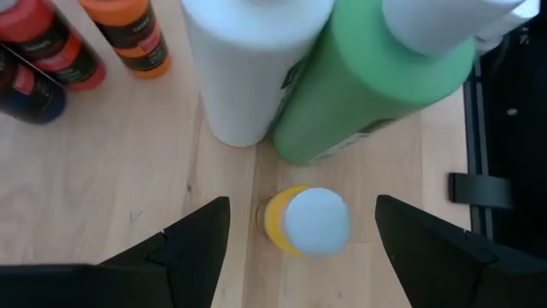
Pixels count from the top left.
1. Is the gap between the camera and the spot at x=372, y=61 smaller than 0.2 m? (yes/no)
Yes.
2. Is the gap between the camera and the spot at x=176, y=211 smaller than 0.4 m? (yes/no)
Yes.
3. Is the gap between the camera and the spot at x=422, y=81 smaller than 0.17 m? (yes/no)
Yes.
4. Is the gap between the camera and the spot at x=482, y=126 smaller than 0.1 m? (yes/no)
No.
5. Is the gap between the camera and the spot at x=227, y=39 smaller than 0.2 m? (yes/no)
Yes.
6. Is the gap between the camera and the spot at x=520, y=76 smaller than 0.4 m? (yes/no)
Yes.
